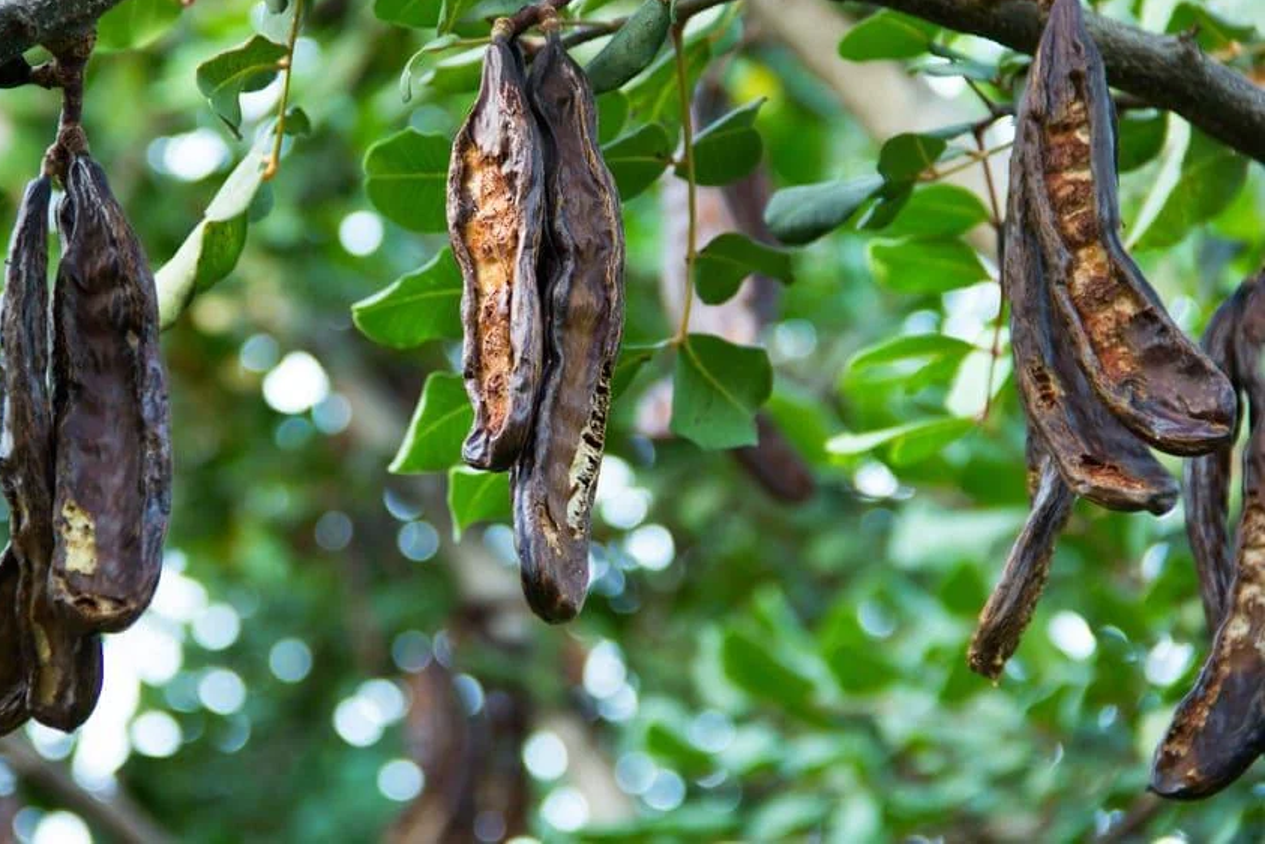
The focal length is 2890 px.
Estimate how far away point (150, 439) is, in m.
0.70
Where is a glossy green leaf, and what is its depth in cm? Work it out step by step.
Position in the image: (719, 391)
Edges: (713, 448), (724, 340)
Size in the image = √((724 − 713)² + (448 − 340)²) = 109 px
True size ≈ 3.3 cm
Depth = focal length × true size ÷ size in the image = 2890 × 3.3 ÷ 109 = 87.5 cm
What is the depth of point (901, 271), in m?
1.01
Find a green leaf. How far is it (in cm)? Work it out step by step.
Position in the image: (215, 236)
Edges: (161, 326), (270, 144)
Size in the image = √((270 − 161)² + (326 − 144)²) = 212 px
True size ≈ 6.0 cm
Depth = focal length × true size ÷ size in the image = 2890 × 6.0 ÷ 212 = 81.8 cm
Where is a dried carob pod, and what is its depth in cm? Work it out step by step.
Position in the image: (569, 341)
Edges: (555, 620), (564, 48)
Size in the image = √((564 − 555)² + (620 − 48)²) = 572 px
True size ≈ 13.7 cm
Depth = focal length × true size ÷ size in the image = 2890 × 13.7 ÷ 572 = 69.2 cm
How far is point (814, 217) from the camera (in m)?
0.89
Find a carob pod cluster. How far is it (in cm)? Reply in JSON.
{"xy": [1082, 331], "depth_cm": 71.3}
